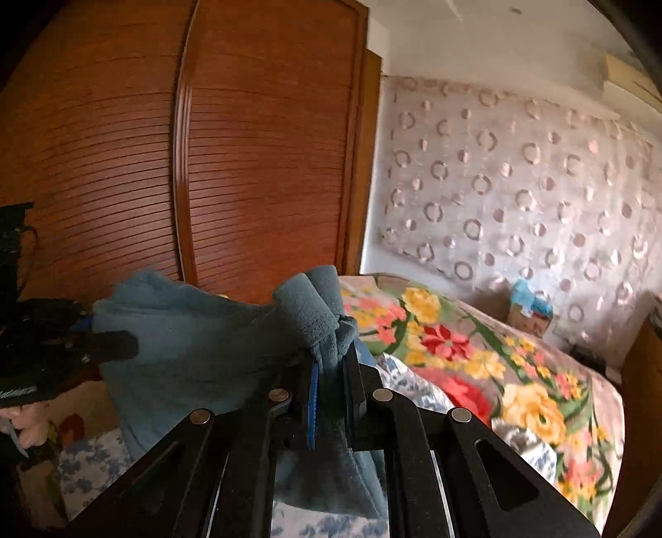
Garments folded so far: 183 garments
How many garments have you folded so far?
183 garments
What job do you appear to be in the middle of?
Handling or folding a cloth item
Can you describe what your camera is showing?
A black gripper holds a bunched blue-grey cloth over a bed with a bright floral cover, with a large wooden wardrobe on the left and a patterned curtain behind.
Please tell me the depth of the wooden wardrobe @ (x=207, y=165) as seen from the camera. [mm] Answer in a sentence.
The wooden wardrobe @ (x=207, y=165) is at a depth of 625 millimeters.
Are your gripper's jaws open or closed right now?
My gripper's jaws look partly open, with fabric bunched between them.
